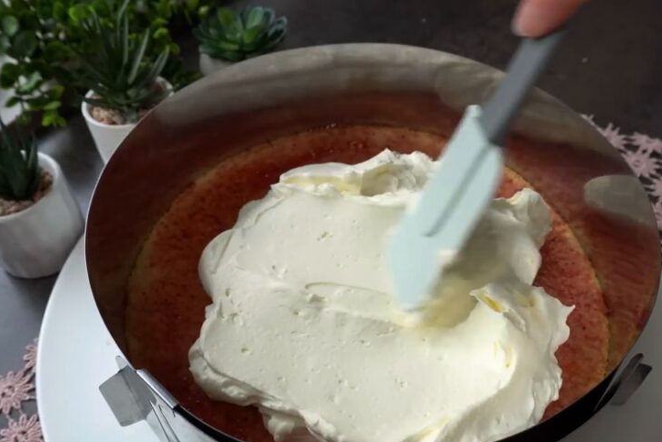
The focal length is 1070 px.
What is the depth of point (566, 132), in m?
0.599
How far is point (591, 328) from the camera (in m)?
0.574
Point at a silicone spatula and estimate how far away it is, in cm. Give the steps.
Pixel: (461, 182)
Edge pixels: (396, 300), (557, 32)
Span in pixels = √((557 − 396)² + (300 − 32)²) = 313 px
Physical span ≈ 13.6 cm
Distance = focal length × physical span ÷ span in pixels = 1070 × 13.6 ÷ 313 = 46.5 cm
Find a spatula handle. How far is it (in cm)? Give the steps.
Pixel: (517, 84)
Edge pixels: (487, 137), (562, 27)
Span in pixels = √((562 − 487)² + (137 − 27)²) = 133 px
Physical span ≈ 5.3 cm
Distance = focal length × physical span ÷ span in pixels = 1070 × 5.3 ÷ 133 = 42.6 cm
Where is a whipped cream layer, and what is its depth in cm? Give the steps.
Pixel: (356, 331)
Edge pixels: (204, 286), (556, 348)
Span in pixels = √((556 − 204)² + (348 − 286)²) = 357 px
Physical span ≈ 17.5 cm
Distance = focal length × physical span ÷ span in pixels = 1070 × 17.5 ÷ 357 = 52.5 cm
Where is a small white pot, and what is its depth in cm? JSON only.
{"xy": [31, 228], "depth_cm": 61.0}
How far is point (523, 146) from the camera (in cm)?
63.4
